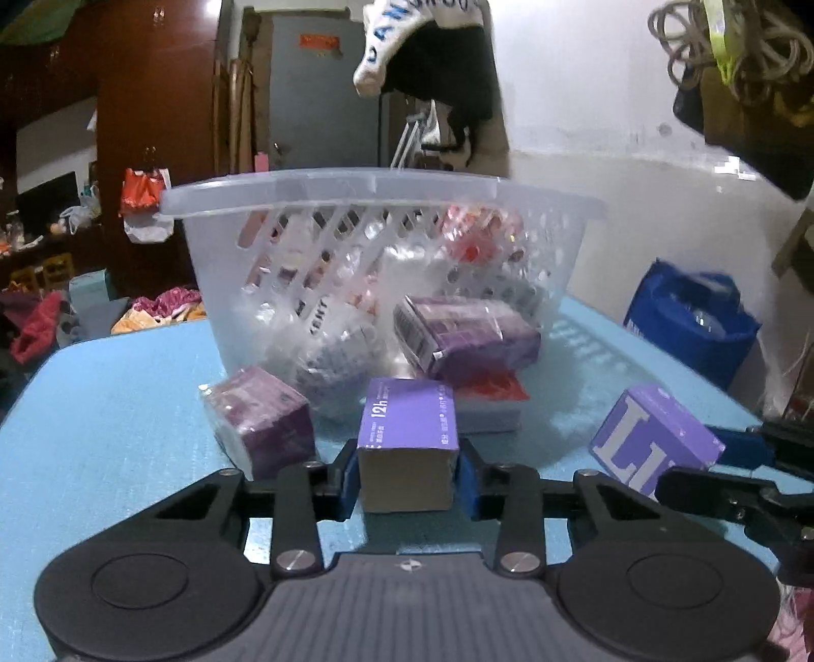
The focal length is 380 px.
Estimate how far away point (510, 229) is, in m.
0.212
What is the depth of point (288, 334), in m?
0.206
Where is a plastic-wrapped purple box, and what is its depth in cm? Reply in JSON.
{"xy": [259, 422], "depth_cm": 14.8}
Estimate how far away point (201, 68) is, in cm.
141.5
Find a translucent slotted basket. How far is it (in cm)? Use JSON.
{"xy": [386, 203], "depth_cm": 17.6}
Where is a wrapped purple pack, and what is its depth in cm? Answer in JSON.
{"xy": [473, 331], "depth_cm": 17.9}
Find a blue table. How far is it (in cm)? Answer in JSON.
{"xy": [127, 407], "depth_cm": 20.0}
